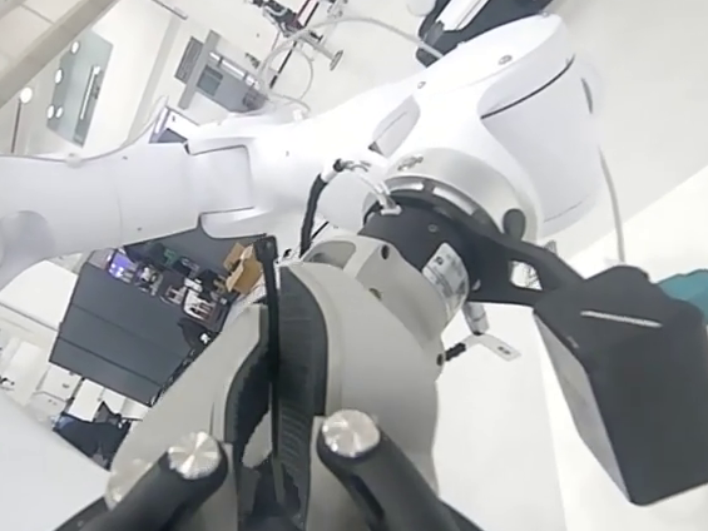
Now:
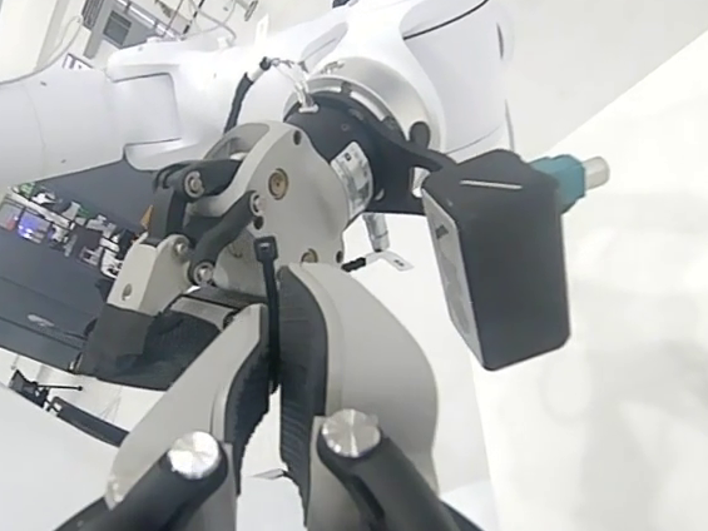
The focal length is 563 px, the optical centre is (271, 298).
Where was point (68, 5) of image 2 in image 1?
[166, 62]
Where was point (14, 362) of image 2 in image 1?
[100, 394]
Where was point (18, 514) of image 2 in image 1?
out of view
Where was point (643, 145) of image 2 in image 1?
out of view
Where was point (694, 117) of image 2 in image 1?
out of view
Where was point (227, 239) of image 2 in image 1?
hidden
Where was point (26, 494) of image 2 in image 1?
out of view
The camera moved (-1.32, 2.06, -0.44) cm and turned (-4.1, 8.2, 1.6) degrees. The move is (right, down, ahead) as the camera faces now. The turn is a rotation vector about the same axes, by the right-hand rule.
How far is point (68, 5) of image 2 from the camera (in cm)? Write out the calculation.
In image 1: (166, 62)
Lens distortion: small
Corrected for the turn = (166, 62) rotated by (4.1, -8.2, -1.6) degrees = (67, 7)
Shift in y = 7 - 5 = 2 px, too small to triangulate
Depth ≈ 593.5 cm
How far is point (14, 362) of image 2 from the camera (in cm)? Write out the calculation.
In image 1: (100, 394)
Lens distortion: small
Corrected for the turn = (100, 394) rotated by (4.1, -8.2, -1.6) degrees = (12, 363)
Shift in x = 12 - 14 = -2 px, too small to triangulate
Depth ≈ 552.4 cm
